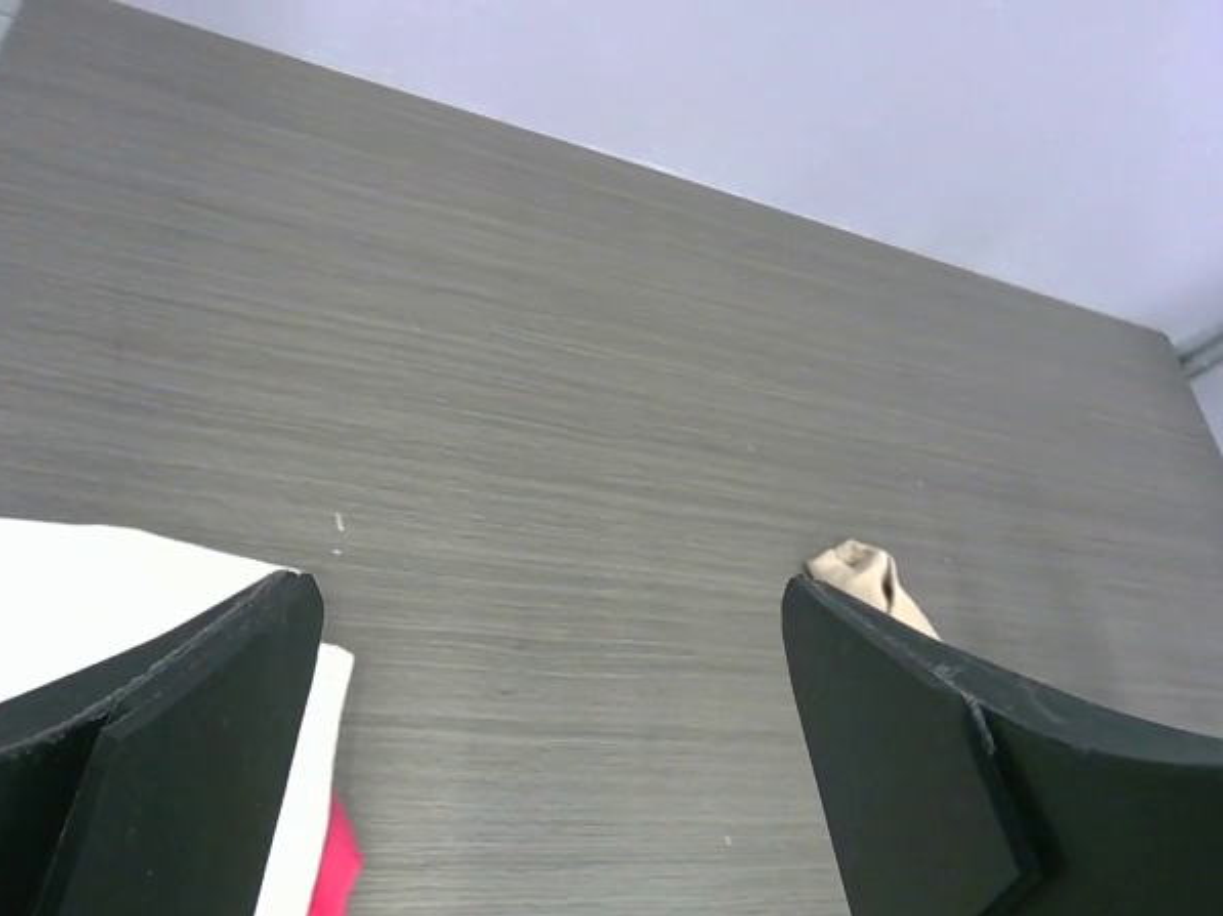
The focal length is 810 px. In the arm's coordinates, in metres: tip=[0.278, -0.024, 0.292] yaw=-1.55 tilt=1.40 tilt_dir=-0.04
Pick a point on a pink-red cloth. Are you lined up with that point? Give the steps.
Pink-red cloth: at (343, 861)
Spot straight below the gripper: (352, 809)
Error right in the image: about -0.005 m
Error up in the image: about -0.025 m
Image right, in the arm's axes = (cos(yaw), sin(yaw)) = (cos(-1.55), sin(-1.55)) = (0.021, -1.000)
Image up, in the arm's axes = (-sin(yaw), cos(yaw)) = (1.000, 0.021)
Move = error right * image right + error up * image up = -0.005 * (0.021, -1.000) + (-0.025) * (1.000, 0.021) = (-0.025, 0.004) m
New position = tip + move = (0.278, -0.024) + (-0.025, 0.004) = (0.253, -0.020) m
Distance to move = sqrt((-0.025)^2 + 0.004^2) = 0.025 m
Lined up (within 0.02 m)? 0.025 >= 0.02, so no
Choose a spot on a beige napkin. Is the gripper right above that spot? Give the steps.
Beige napkin: at (857, 568)
Spot straight below the gripper: (352, 809)
Error right in the image: about 0.309 m
Error up in the image: about 0.164 m
Image right, in the arm's axes = (cos(yaw), sin(yaw)) = (cos(-1.55), sin(-1.55)) = (0.021, -1.000)
Image up, in the arm's axes = (-sin(yaw), cos(yaw)) = (1.000, 0.021)
Move = error right * image right + error up * image up = 0.309 * (0.021, -1.000) + 0.164 * (1.000, 0.021) = (0.170, -0.306) m
New position = tip + move = (0.278, -0.024) + (0.170, -0.306) = (0.448, -0.330) m
Distance to move = sqrt(0.170^2 + (-0.306)^2) = 0.350 m
Lined up (within 0.02 m)? 0.350 >= 0.02, so no
